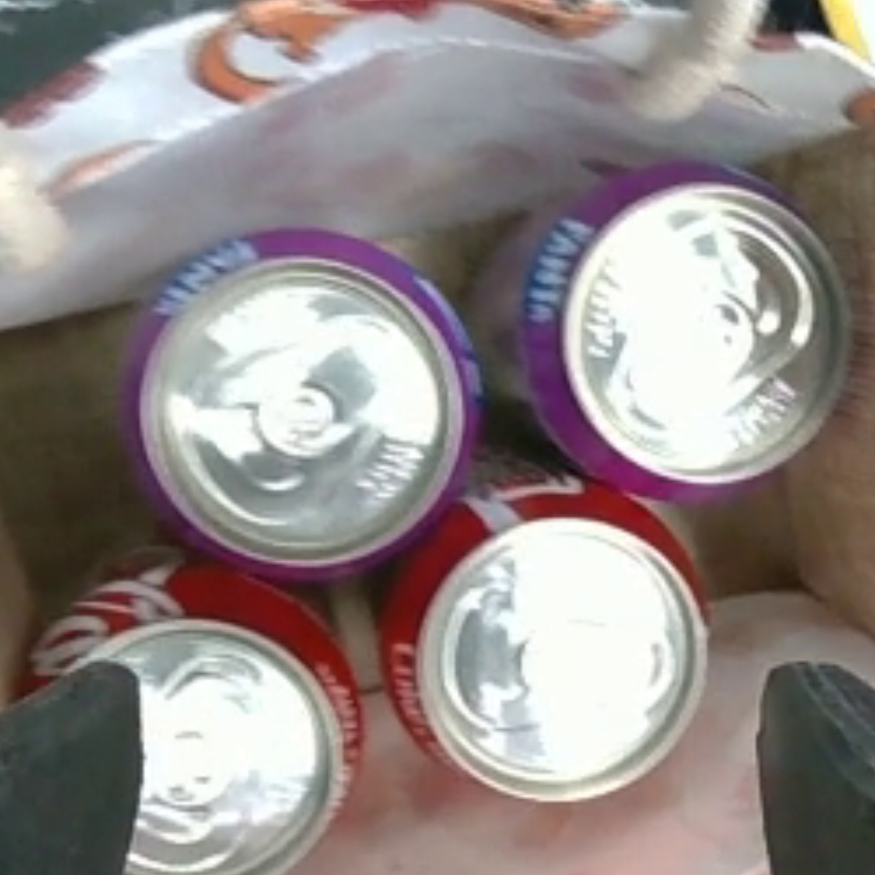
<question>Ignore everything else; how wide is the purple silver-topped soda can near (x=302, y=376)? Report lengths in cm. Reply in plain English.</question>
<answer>In reality, the purple silver-topped soda can near (x=302, y=376) is 6 centimetres wide.</answer>
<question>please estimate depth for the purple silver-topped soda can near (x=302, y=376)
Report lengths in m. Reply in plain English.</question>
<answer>The depth of the purple silver-topped soda can near (x=302, y=376) is 0.24 metres.</answer>
